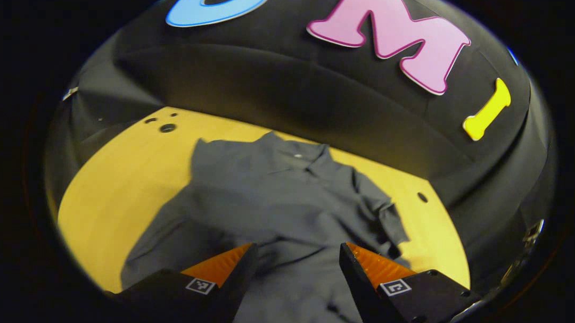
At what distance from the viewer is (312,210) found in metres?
0.307

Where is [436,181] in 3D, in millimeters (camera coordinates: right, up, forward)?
(645, -85, 530)

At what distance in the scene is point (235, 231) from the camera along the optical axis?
233 mm

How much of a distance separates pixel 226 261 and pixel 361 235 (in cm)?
25.1

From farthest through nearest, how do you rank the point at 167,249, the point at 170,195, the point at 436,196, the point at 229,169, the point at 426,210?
the point at 436,196 → the point at 426,210 → the point at 229,169 → the point at 170,195 → the point at 167,249

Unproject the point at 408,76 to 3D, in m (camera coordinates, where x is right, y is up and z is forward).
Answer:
(0.265, 0.229, 0.269)

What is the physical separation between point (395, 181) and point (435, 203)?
0.241 metres

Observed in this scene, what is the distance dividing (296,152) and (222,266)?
14.80 inches

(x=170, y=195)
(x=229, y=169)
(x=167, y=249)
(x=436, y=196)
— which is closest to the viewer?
(x=167, y=249)

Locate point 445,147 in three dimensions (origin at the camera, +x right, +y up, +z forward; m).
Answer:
(0.522, 0.066, 0.386)

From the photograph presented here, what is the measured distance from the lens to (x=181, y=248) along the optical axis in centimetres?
17.6

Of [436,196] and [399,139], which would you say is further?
[436,196]

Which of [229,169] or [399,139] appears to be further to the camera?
[399,139]

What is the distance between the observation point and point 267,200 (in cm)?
30.3

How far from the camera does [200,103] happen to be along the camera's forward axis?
452 millimetres

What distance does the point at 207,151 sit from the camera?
0.351 metres

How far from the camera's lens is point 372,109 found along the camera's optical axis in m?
0.373

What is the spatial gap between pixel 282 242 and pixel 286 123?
0.356 metres

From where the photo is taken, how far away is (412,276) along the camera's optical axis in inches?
2.02

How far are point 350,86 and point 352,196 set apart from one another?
28.5 cm

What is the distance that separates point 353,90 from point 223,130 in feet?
1.174

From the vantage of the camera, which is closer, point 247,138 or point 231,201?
point 231,201

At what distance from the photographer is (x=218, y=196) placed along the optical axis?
0.278m
